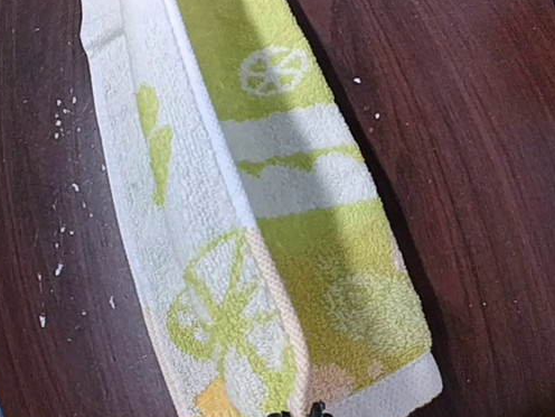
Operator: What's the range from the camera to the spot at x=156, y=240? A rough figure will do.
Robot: About 18 cm.
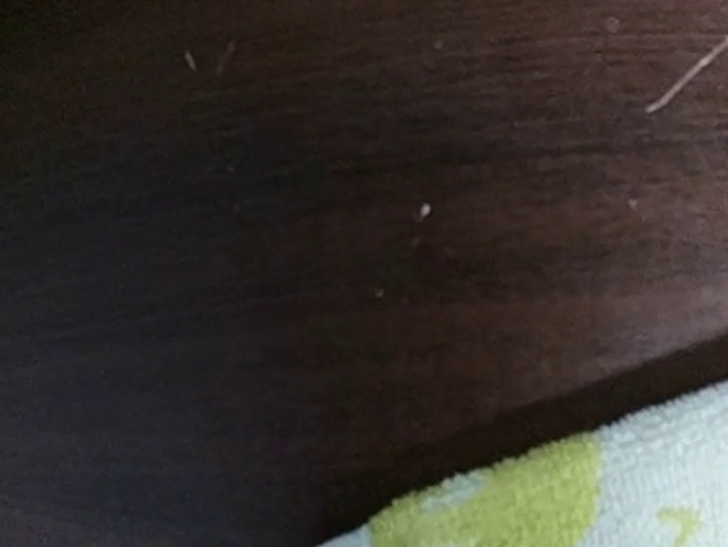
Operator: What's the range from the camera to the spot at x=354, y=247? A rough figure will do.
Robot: About 10 cm.
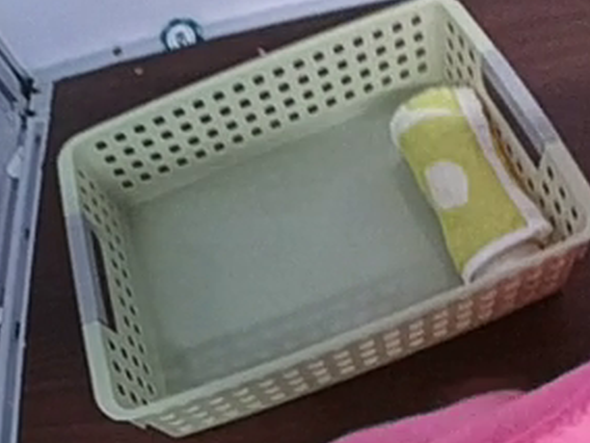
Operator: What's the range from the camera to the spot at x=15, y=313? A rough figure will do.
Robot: About 52 cm.
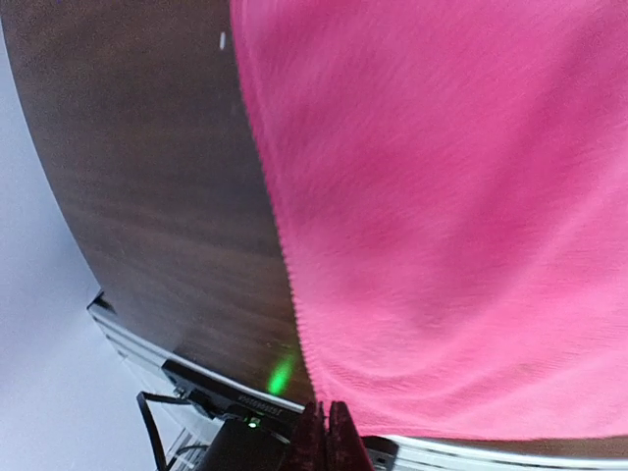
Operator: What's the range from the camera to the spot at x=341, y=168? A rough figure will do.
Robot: About 9 cm.
